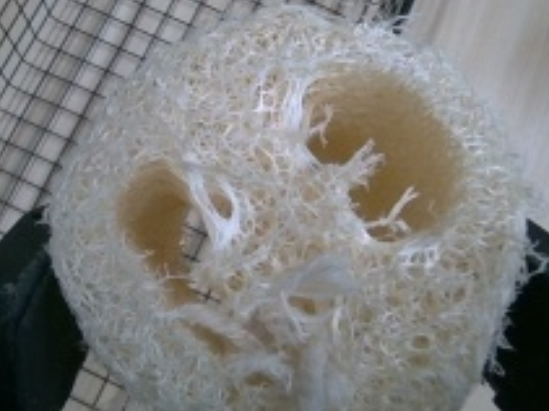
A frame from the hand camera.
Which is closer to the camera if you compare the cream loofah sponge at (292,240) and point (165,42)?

The cream loofah sponge at (292,240).

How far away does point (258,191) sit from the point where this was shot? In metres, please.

0.060 metres.

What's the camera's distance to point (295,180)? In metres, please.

0.061 metres.

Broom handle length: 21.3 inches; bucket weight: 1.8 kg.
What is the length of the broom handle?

The broom handle is 21.3 inches long.

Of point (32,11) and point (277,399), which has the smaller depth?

Point (277,399).

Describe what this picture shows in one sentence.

A close-up of a cream-colored loofah with a tangled fibrous texture and large hollows, with black wire mesh behind it and dark gripper parts at the sides.

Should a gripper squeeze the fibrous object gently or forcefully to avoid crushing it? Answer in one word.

Gently

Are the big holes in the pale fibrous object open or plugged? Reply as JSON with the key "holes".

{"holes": "open"}

